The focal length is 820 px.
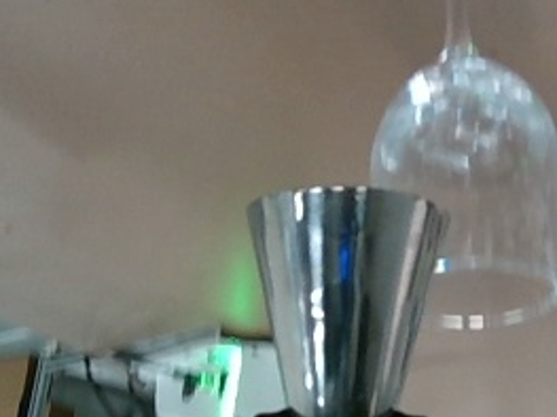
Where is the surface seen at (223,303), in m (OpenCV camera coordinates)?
(-0.053, 0.096, 0.848)

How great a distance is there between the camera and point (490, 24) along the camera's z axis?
450mm

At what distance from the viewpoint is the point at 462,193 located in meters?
0.301

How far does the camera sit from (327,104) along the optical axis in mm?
530

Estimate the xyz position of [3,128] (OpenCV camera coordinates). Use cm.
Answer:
(-18.1, -5.4, 57.6)

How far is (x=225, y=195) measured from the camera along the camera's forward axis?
646mm

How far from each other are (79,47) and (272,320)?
1.232 ft

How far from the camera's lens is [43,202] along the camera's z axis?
670 millimetres

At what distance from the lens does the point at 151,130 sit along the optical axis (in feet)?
1.863

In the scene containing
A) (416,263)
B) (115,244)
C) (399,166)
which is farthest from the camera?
(115,244)

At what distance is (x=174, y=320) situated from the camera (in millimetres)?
897

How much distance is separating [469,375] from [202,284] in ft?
1.381

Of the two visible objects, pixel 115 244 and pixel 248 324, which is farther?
pixel 248 324

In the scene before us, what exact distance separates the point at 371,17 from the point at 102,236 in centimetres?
35.4

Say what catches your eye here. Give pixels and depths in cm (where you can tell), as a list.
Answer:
- jigger (342, 303): 14.5 cm
- wine glass (469, 187)

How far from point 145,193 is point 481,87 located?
0.381m

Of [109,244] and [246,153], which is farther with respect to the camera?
[109,244]

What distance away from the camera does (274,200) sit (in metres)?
0.151
